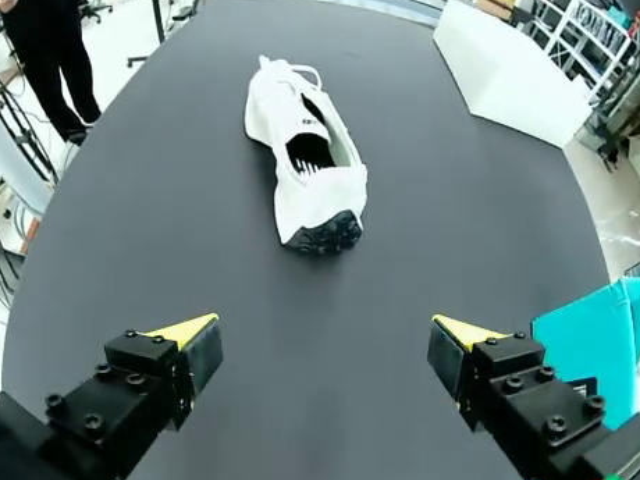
depth at pixel column 522, row 220 (millimetres): 387
depth at the shoe seen at column 306, row 157 (millimetres): 323
depth at pixel column 331, row 163 (millimetres): 326
depth at pixel column 537, row 316 (millimetres): 316
depth at pixel column 281, row 181 (millimetres): 293
depth at pixel column 393, row 337 (millimetres): 288
